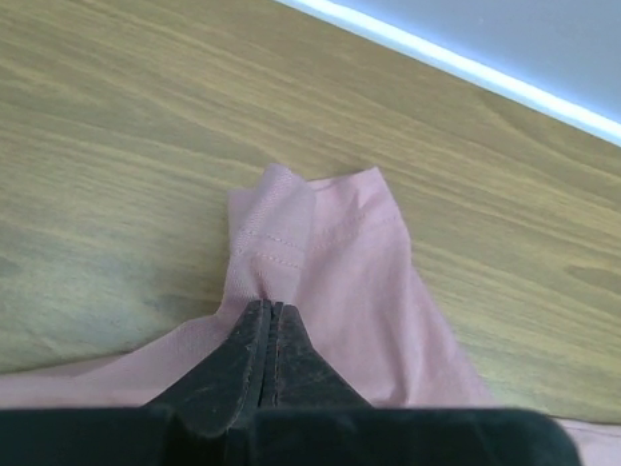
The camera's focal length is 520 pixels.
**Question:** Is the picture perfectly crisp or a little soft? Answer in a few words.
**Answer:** A little soft

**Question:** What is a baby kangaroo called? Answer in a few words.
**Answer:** A joey

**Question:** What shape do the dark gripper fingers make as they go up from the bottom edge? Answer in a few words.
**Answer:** A tapering, pointed shape

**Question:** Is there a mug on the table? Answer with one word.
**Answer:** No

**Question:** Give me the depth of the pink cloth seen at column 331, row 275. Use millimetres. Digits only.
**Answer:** 225

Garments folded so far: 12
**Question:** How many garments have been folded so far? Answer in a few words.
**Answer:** 12 garments

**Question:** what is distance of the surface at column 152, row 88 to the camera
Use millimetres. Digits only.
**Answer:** 223

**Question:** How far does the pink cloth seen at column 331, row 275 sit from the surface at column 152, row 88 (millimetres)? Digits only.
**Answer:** 110

